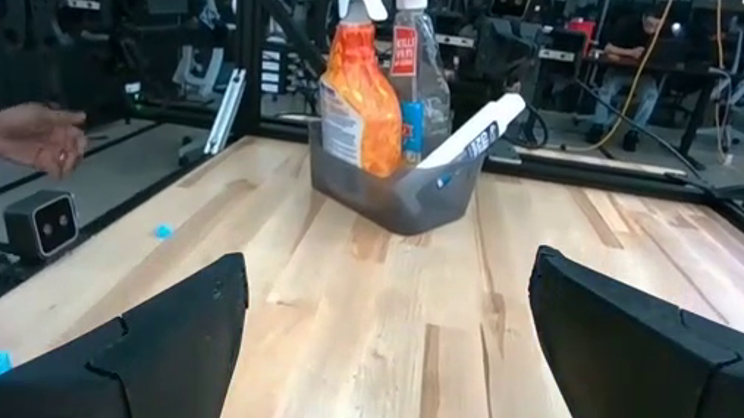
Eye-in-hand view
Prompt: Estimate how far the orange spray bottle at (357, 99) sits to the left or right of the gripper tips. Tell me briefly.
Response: Maybe 0.4 cm to the left.

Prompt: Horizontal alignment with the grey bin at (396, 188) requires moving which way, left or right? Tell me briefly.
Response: Hmm, right.

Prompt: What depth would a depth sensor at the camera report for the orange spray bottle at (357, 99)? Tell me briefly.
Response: About 49.6 cm.

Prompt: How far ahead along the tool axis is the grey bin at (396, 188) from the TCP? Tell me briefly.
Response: 38.9 cm ahead.

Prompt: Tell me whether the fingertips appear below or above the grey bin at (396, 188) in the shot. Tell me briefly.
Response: In the shot, the fingertips are below the grey bin at (396, 188).

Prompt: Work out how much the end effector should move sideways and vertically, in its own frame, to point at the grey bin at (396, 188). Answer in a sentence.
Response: It's 3.8 cm to the right and 11.5 cm down in the gripper's frame.

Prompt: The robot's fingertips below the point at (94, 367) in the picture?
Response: No.

